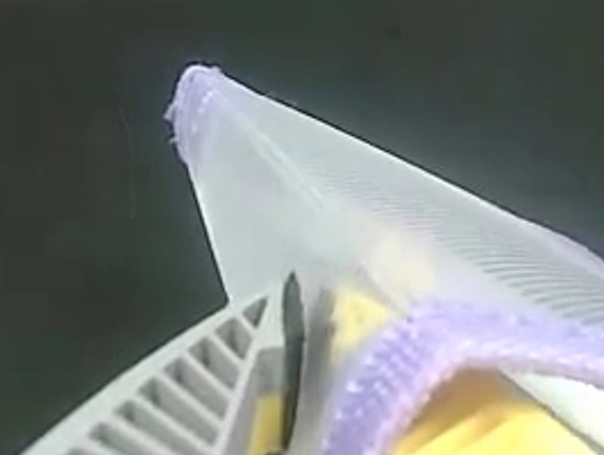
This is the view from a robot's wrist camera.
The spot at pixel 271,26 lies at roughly 38.6 cm from the camera.
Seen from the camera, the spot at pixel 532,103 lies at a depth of 38.1 cm.
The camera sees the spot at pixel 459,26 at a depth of 39.0 cm.
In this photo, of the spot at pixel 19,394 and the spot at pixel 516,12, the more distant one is the spot at pixel 516,12.
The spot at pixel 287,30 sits 38.6 cm from the camera.
